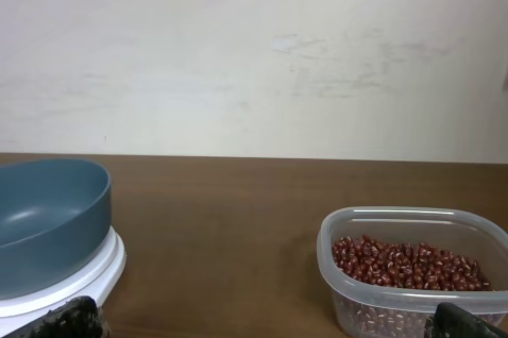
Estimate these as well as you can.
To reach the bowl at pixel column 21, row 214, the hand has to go left.
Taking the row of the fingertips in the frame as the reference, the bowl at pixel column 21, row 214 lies above it.
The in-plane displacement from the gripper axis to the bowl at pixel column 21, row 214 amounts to 269 mm left and 106 mm down.
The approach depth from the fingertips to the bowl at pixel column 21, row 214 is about 253 mm.
